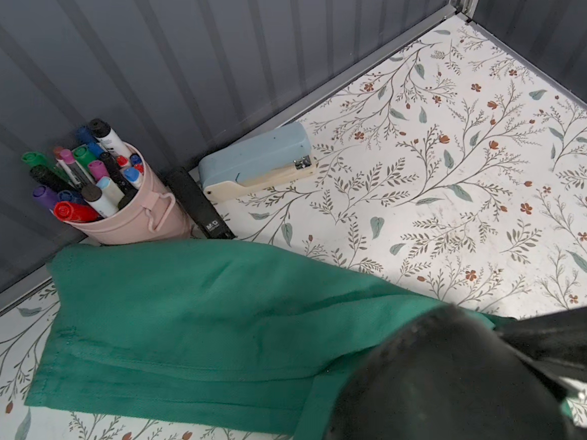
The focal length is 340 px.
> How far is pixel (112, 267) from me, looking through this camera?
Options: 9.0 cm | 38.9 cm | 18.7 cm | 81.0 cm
38.9 cm
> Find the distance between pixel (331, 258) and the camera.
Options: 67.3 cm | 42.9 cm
42.9 cm
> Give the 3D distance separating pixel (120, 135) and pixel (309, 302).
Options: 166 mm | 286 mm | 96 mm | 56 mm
286 mm
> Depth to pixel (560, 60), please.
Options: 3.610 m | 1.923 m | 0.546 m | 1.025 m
0.546 m
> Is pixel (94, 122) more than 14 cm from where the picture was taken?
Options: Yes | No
Yes
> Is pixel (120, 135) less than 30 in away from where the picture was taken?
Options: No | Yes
Yes
